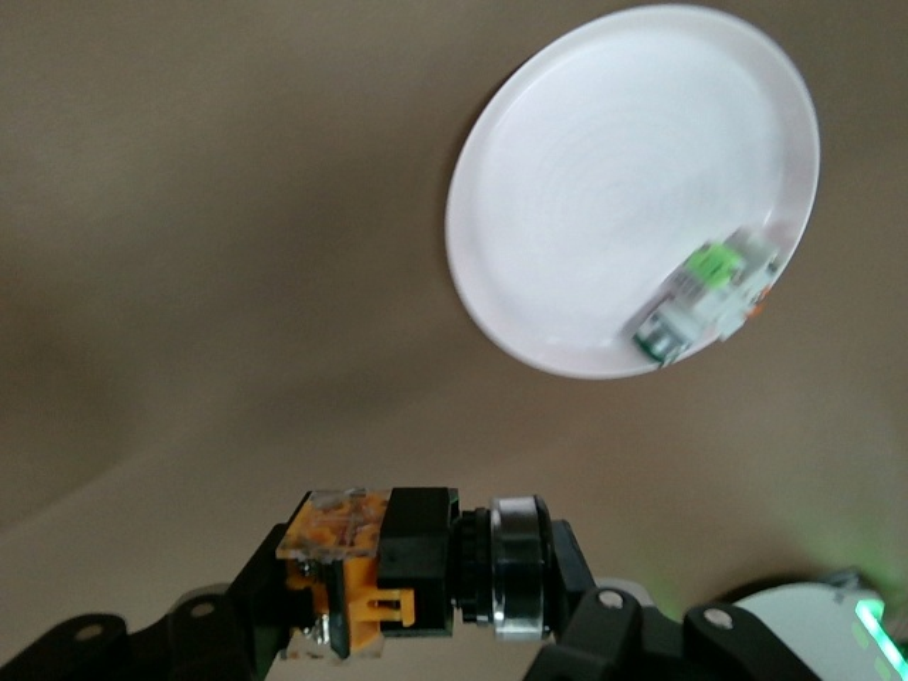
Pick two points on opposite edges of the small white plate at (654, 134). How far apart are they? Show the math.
Actual span ≈ 18.3 cm
Edges: (470, 312), (785, 56)
Apparent span = √((785 − 470)² + (312 − 56)²) = 406 px
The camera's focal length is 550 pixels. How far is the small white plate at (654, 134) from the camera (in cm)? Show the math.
Distance from the camera = focal length × actual span ÷ apparent span = 550 × 18.3 ÷ 406 = 24.8 cm
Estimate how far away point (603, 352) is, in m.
0.319
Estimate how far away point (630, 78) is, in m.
0.250
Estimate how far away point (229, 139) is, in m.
0.251
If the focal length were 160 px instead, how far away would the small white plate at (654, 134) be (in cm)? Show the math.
Distance from the camera = focal length × actual span ÷ apparent span = 160 × 18.3 ÷ 406 = 7.2 cm
